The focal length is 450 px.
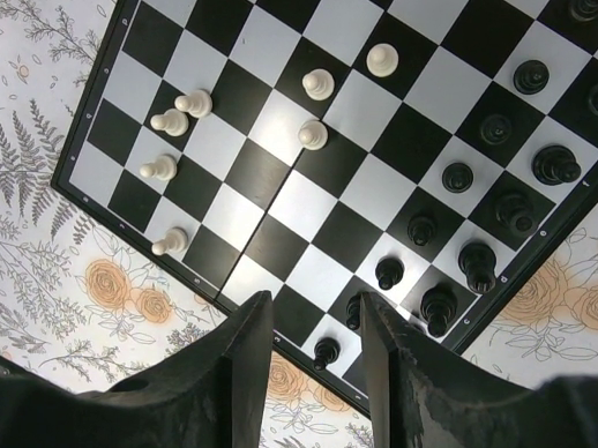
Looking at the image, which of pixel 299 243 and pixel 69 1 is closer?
pixel 299 243

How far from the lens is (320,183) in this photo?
0.852 feet

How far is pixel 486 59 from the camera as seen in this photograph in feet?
0.725

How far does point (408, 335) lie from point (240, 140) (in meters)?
0.193

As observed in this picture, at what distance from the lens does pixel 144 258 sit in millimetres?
328

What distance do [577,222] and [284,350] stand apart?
0.186 m

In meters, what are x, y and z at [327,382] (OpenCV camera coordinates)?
(0.018, 0.102, 0.286)

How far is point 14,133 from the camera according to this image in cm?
34.0

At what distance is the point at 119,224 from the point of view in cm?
30.9

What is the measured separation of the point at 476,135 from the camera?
22.9 centimetres

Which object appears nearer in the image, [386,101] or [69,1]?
[386,101]

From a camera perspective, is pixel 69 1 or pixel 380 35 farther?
pixel 69 1

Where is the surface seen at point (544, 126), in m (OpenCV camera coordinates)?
(0.121, -0.048, 0.219)

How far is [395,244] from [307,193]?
5.8 cm

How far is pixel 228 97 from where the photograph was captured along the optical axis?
266 millimetres

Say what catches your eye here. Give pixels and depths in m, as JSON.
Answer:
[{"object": "flat black-and-white checkered chessboard", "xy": [279, 207], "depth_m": 0.271}]

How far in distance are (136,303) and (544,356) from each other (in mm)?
280

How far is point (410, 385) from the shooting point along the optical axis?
7.2cm
